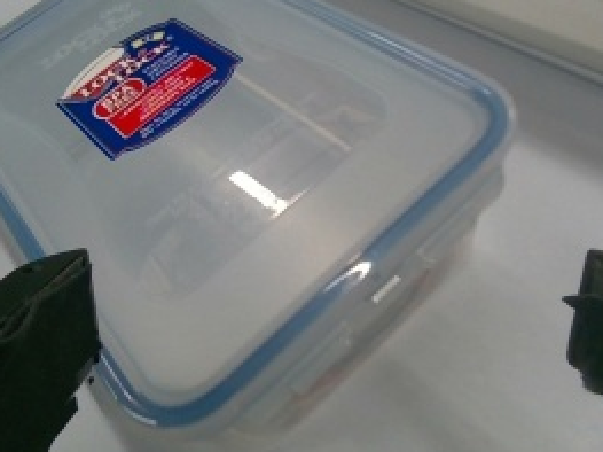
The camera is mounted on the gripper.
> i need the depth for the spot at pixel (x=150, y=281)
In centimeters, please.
~12.3cm
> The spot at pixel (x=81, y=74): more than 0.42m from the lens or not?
no
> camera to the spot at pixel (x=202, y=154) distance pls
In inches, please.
~5.5in
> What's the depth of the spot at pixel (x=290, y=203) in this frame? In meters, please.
~0.127m
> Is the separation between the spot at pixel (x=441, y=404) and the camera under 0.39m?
yes
